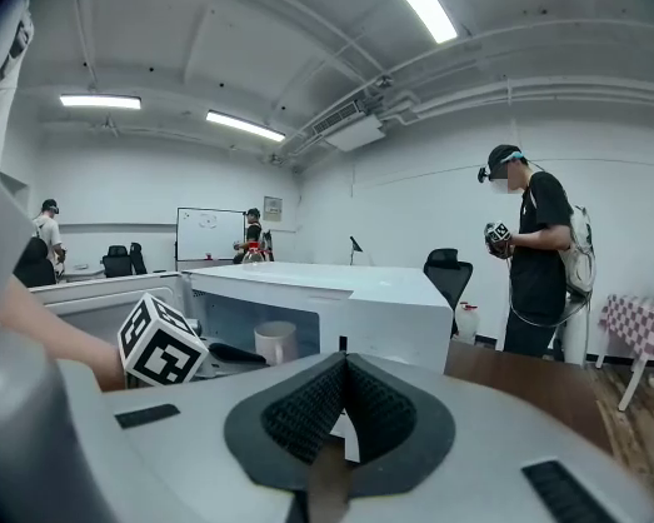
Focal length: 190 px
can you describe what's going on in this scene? it's a white-walled room with exposed ceiling pipes and long lights, where a few people in caps are standing around. in front there's a white appliance-like box with a mug by its opening, and a black and white patterned cube by someone's arm. a whiteboard, black office chairs and a checkered tablecloth are further back.
How far does the camera sit from the cup at (275,342)? 1.0 feet
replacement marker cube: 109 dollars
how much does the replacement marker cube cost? the replacement marker cube costs 109 dollars.
What distance is there between the cup at (275,342) and the surface at (276,173)? 15.5 feet
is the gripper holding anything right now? it doesn't look like it's gripping anything clearly identifiable, though there's a brownish strip visible between its dark jaws.
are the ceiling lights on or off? switched on
